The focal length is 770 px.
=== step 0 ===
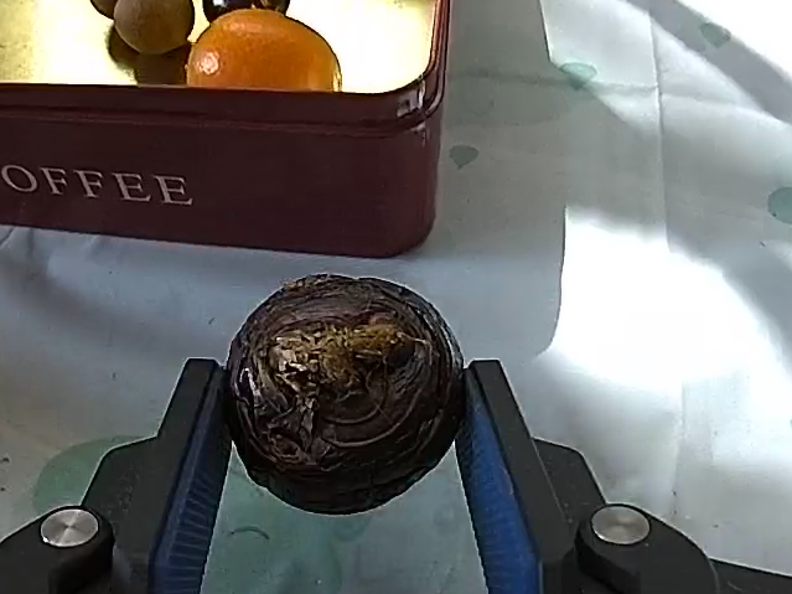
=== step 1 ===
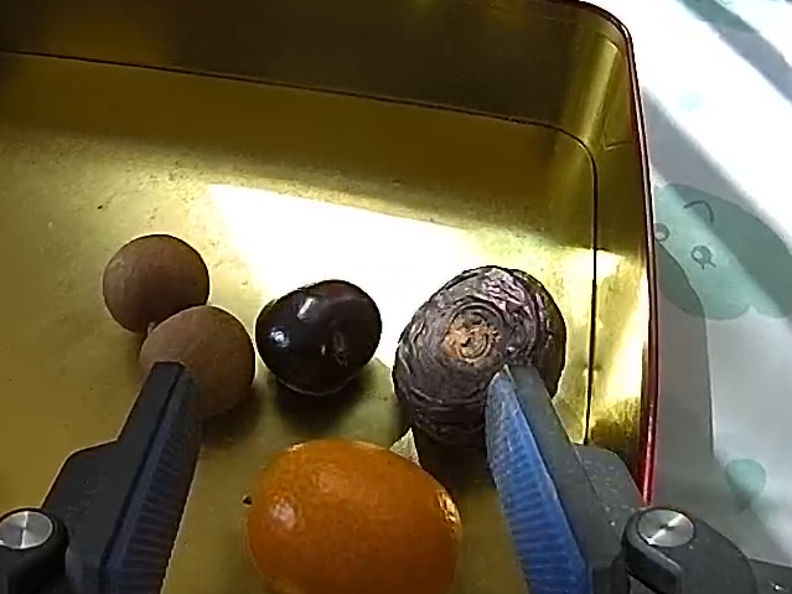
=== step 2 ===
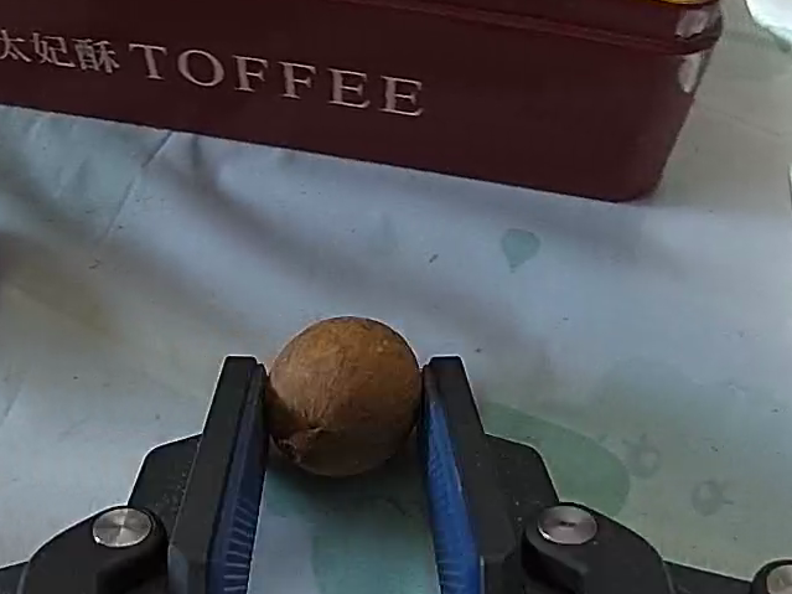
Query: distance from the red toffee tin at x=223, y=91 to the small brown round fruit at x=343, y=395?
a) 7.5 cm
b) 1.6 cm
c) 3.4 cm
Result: a
